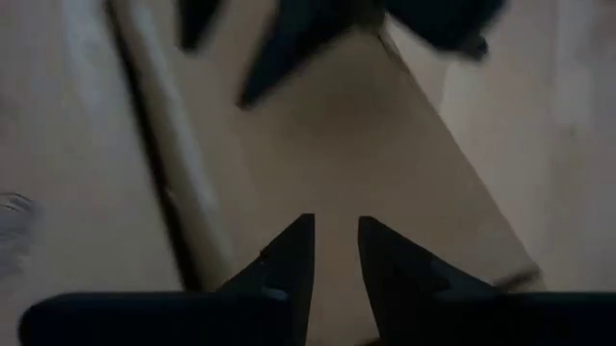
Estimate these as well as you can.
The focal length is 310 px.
A string stretched from the point at (400, 240) to the point at (267, 79) would measure 97 mm.
The photo places the point at (303, 16) at a depth of 119 mm.
The point at (486, 168) sits 344 mm from the camera.
